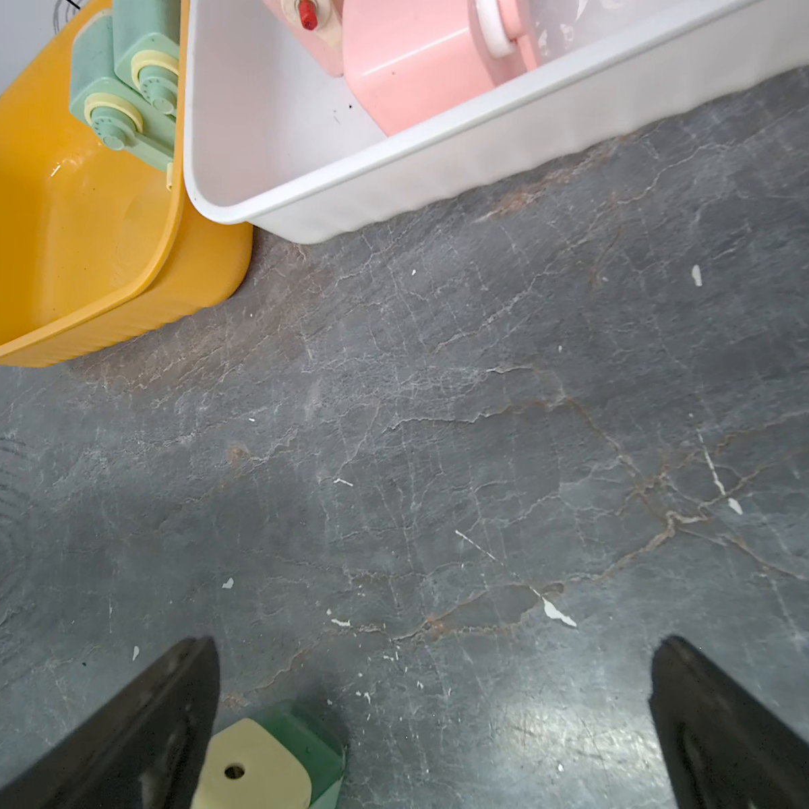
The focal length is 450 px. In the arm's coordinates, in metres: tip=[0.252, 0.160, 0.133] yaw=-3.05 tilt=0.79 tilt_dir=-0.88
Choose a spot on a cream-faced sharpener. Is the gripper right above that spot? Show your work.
Cream-faced sharpener: pixel (257, 770)
Going straight down, the gripper lands at: (573, 567)
Gap right in the image ≈ -0.138 m
Gap up in the image ≈ -0.092 m
Image right, in the arm's axes = (cos(yaw), sin(yaw)) = (cos(-3.05), sin(-3.05)) = (-0.996, -0.091)
Image up, in the arm's axes = (-sin(yaw), cos(yaw)) = (0.091, -0.996)
Move = gap right × image right + gap up × image up = -0.138 × (-0.996, -0.091) + (-0.092) × (0.091, -0.996) = (0.129, 0.104) m
New position = tip + move = (0.252, 0.160) + (0.129, 0.104) = (0.381, 0.264) m
Length of the move = √(0.129² + 0.104²) = 0.166 m
Lined up (within 0.02 m)? 0.166 ≥ 0.02, so no
